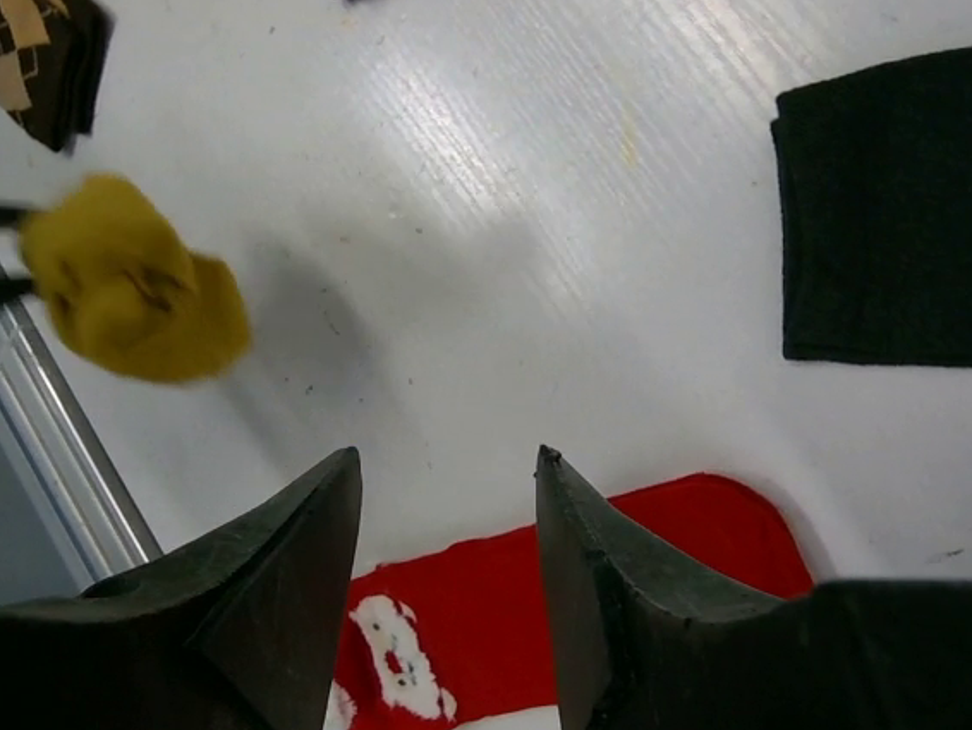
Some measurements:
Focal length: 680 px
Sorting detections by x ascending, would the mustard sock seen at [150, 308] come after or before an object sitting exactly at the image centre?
before
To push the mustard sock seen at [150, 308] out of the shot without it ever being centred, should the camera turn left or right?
right
